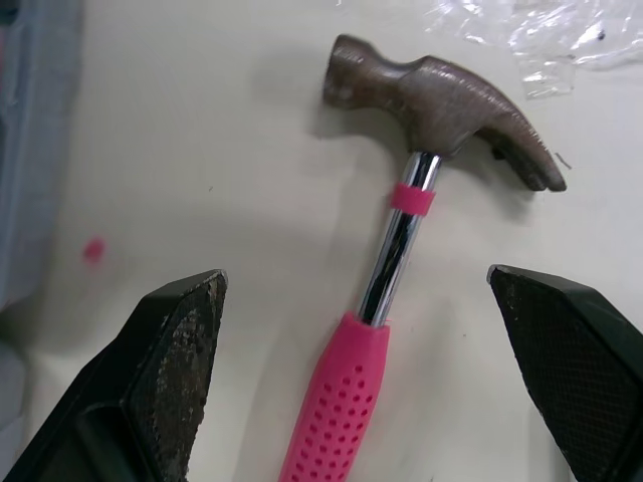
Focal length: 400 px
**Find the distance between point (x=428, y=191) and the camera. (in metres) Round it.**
0.11 metres

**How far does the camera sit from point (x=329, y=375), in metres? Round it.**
0.12 metres

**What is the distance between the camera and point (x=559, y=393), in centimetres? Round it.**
7 centimetres

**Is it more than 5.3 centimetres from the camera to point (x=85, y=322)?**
yep

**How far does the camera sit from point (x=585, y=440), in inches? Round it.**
3 inches

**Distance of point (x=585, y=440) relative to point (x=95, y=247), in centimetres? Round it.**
13 centimetres

